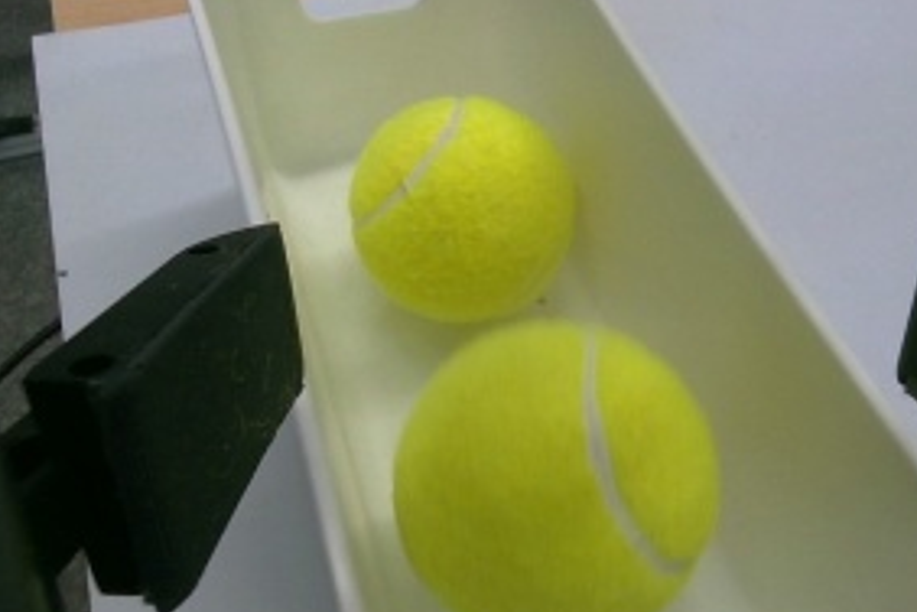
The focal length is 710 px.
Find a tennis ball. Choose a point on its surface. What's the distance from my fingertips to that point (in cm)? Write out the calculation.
Where the fingertips would meet: pixel (586, 291), depth ≈ 10.8 cm
Tennis ball: pixel (557, 463), depth ≈ 13.7 cm
Forward = object depth - fingertip depth = 13.7 - 10.8 = 2.9 cm
Right of the fingertips ≈ -0.4 cm
Down from the fingertips ≈ 3.2 cm
Straight-line distance = √(forward² + right² + down²) = √(2.9² + (-0.4)² + 3.2²) = 4.3 cm
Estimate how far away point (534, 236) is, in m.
0.191
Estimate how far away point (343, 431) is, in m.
0.211
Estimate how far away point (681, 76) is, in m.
0.314
